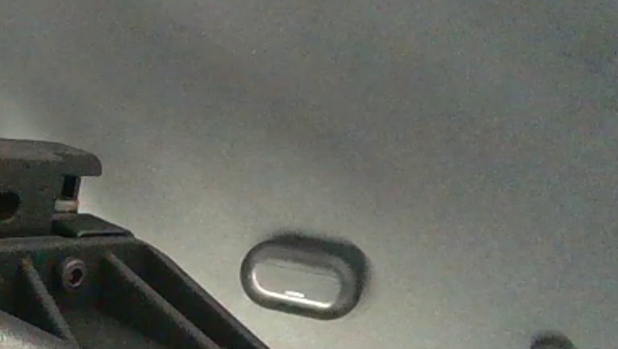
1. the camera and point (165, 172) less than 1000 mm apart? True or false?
True
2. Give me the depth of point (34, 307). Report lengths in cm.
Its depth is about 12.3 cm.
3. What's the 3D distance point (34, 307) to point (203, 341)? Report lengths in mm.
Around 33 mm.
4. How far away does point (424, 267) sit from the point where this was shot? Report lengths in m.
0.406 m or so.
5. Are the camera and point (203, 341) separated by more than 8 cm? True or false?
True
